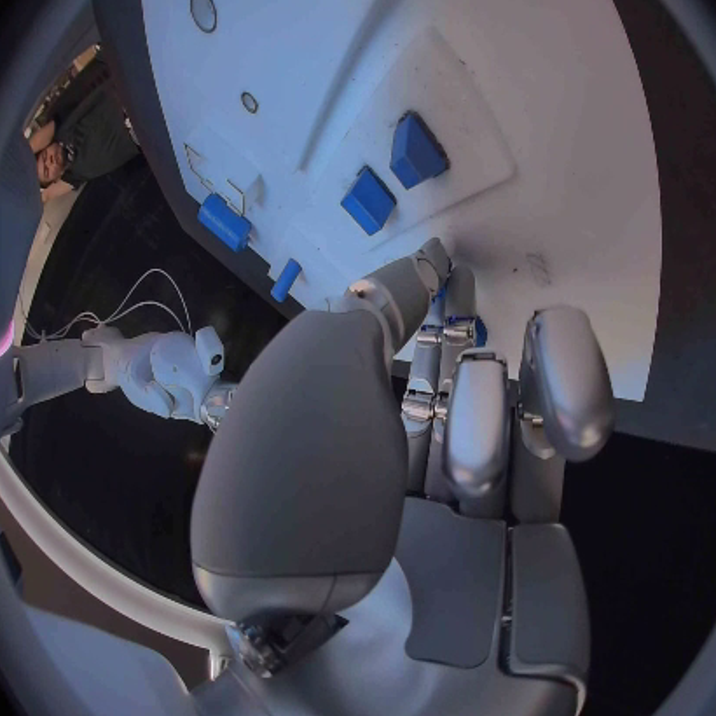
> How far away does the small blue block seen at (367, 199) sit from the point where this was shot? Tell me briefly.
102 millimetres, roughly.
> Tell me how wide the small blue block seen at (367, 199) is. Tell me briefly.
Close to 21 millimetres.
